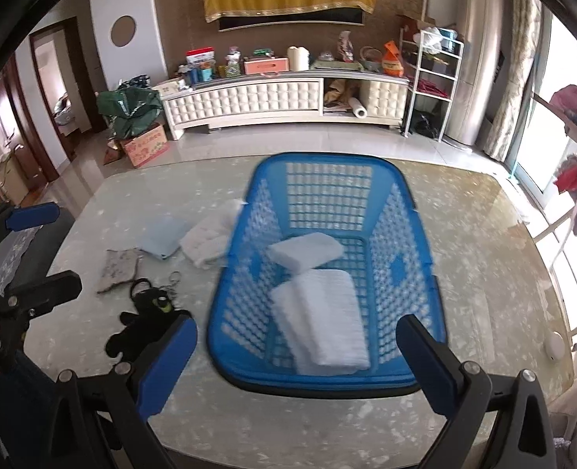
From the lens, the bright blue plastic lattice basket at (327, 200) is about 32cm away.
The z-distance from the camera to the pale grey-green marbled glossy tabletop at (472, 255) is 33cm.
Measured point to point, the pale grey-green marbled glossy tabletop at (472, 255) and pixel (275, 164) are 36cm apart.
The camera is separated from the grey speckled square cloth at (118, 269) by 34cm.
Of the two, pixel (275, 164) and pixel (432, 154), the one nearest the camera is pixel (275, 164).
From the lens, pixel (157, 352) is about 7cm away.
